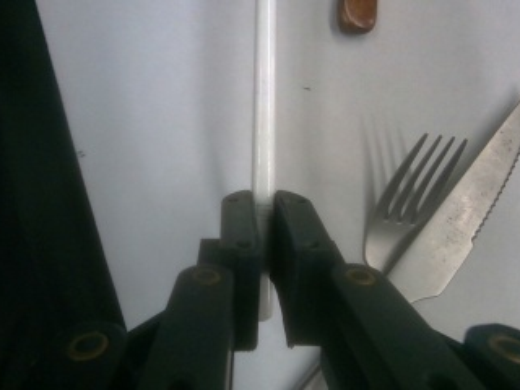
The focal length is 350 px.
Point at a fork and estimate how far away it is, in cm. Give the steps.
Location: (410, 199)
Edges: (389, 184), (432, 213)
Span in pixels = sqrt((432 - 389)^2 + (213 - 184)^2) = 52 px
Physical span: about 2.1 cm
Depth = focal length * physical span / span in pixels = 350 * 2.1 / 52 = 14.1 cm
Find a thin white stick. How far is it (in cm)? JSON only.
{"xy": [264, 88], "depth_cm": 10.1}
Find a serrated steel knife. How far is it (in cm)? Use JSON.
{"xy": [423, 272], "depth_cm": 14.4}
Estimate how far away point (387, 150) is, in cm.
15.1
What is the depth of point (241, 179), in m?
0.147
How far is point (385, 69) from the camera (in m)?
0.149
